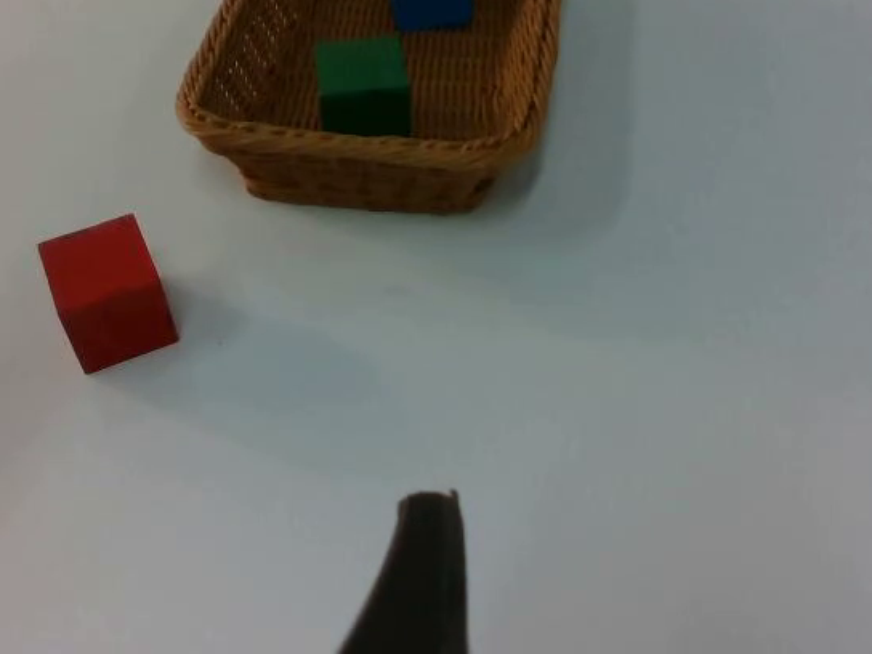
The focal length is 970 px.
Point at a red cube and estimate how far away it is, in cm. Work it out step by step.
Location: (101, 273)
Endpoints: (84, 230), (131, 357)
Apparent size = sqrt((131 - 84)^2 + (357 - 230)^2) = 135 px
Real size: about 6.6 cm
Depth = focal length * real size / apparent size = 970 * 6.6 / 135 = 47.4 cm
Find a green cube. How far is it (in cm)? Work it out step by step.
Location: (361, 72)
Endpoints: (319, 92), (407, 84)
Apparent size = sqrt((407 - 319)^2 + (92 - 84)^2) = 88 px
Real size: about 4.7 cm
Depth = focal length * real size / apparent size = 970 * 4.7 / 88 = 51.8 cm
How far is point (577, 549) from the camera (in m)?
0.41
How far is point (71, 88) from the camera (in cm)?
63.4
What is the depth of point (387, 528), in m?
0.42
